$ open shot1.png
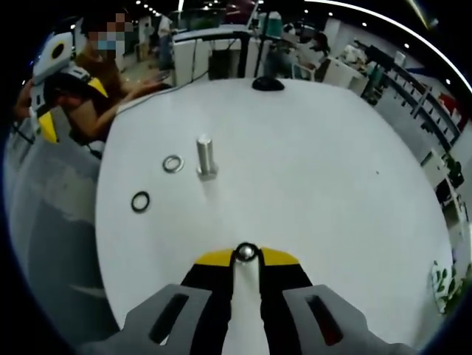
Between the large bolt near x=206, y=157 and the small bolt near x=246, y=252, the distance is 12.7 cm.
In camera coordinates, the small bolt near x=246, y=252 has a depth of 12.1 cm.
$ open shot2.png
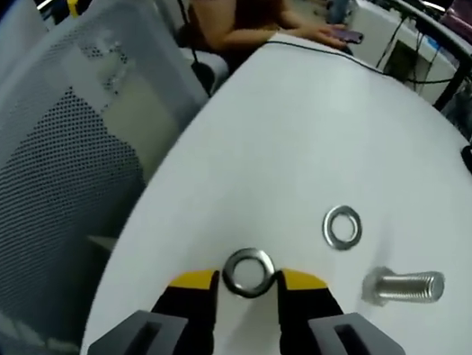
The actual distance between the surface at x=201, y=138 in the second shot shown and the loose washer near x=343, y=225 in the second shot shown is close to 14.5 cm.
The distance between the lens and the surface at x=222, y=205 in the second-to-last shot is 21.0 cm.
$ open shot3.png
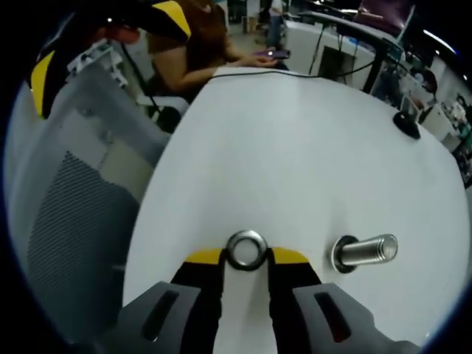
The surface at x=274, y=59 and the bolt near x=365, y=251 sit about 53.4 cm from each other.
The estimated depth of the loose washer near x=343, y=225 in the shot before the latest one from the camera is 13.1 cm.
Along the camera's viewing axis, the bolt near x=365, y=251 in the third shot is 7.1 cm out.
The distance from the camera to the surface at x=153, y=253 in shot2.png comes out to 12.9 cm.
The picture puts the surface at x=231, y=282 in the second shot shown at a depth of 11.6 cm.
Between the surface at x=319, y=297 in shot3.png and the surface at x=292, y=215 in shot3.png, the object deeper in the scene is the surface at x=292, y=215 in shot3.png.
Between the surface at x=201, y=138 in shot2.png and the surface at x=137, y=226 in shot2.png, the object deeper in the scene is the surface at x=201, y=138 in shot2.png.
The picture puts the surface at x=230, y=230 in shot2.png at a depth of 13.5 cm.
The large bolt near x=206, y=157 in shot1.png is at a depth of 19.6 cm.
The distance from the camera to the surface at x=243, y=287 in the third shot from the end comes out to 15.3 cm.
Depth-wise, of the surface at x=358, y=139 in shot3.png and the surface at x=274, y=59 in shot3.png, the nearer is the surface at x=358, y=139 in shot3.png.
